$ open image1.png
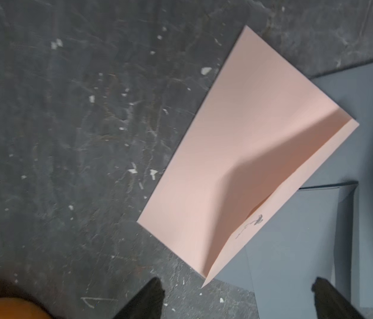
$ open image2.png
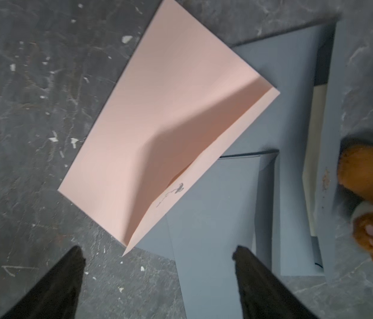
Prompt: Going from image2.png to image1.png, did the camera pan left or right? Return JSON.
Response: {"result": "left"}

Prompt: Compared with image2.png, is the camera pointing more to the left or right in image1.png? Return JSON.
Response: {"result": "left"}

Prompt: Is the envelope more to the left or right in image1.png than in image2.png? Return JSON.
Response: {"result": "right"}

